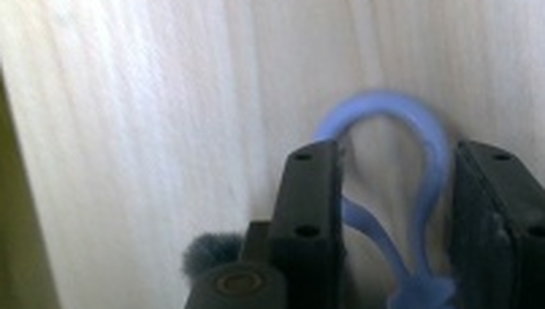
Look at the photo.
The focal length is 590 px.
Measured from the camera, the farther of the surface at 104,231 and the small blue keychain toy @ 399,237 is the surface at 104,231.
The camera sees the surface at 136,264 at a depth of 5.7 inches.
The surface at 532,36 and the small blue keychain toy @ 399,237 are 1.8 inches apart.
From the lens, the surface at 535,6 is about 4.1 inches away.
